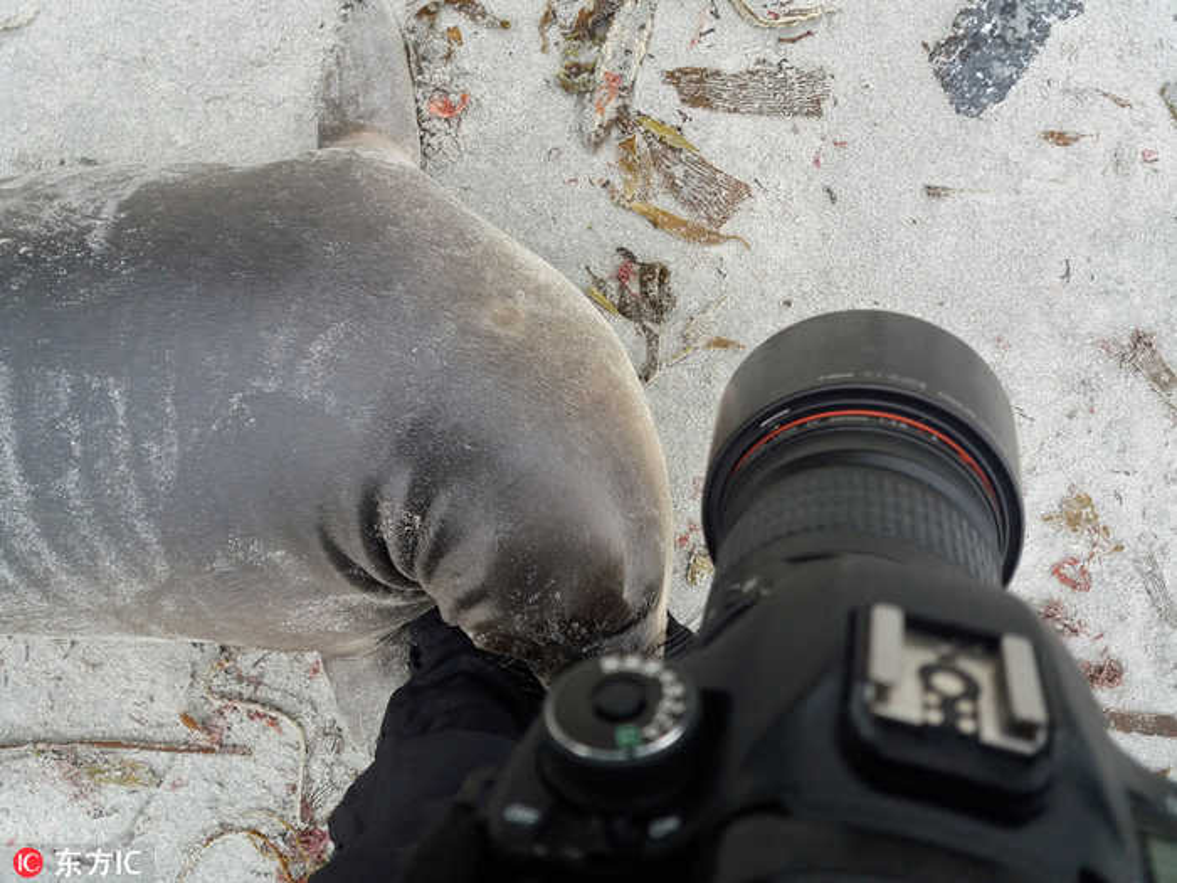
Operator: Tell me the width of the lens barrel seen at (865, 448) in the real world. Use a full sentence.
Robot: The real width of the lens barrel seen at (865, 448) is roughly 9.3 cm.
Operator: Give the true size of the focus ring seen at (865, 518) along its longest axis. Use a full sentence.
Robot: Measured end to end, the focus ring seen at (865, 518) is approximately 7.2 cm.
